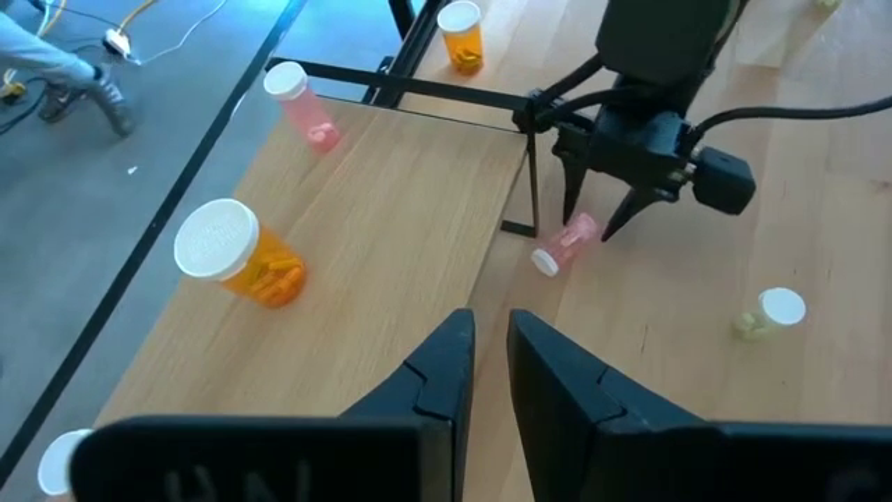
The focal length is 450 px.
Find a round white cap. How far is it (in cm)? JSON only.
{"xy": [286, 78], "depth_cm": 28.2}
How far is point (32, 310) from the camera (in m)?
1.588
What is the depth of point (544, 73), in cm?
52.0
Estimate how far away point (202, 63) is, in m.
2.026
